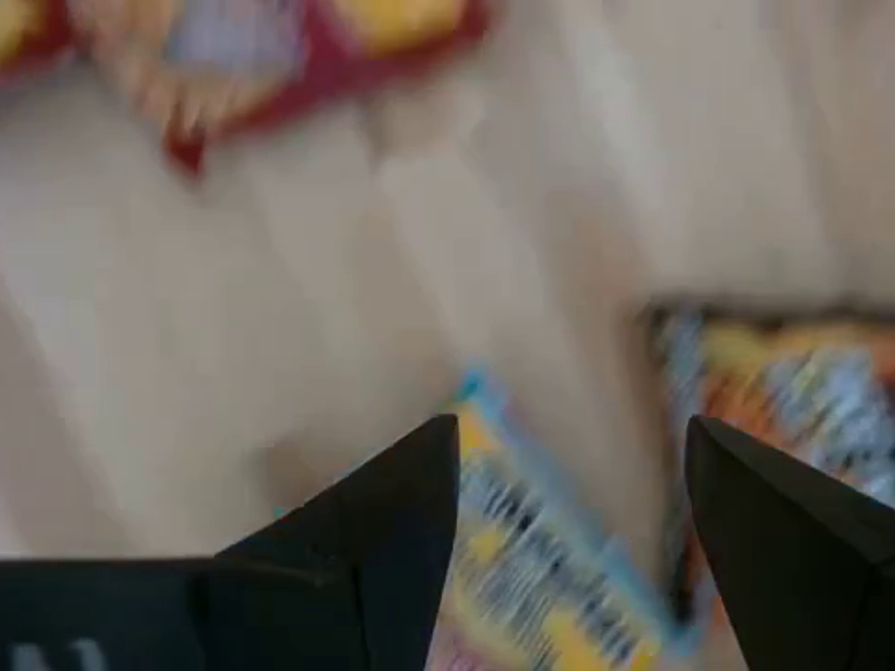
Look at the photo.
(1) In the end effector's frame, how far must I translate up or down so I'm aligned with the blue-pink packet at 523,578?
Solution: down: 9.5 centimetres
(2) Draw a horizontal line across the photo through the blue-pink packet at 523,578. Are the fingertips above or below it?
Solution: above
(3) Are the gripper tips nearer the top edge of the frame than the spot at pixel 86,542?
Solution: yes
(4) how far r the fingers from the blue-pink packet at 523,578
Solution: 11.7 centimetres
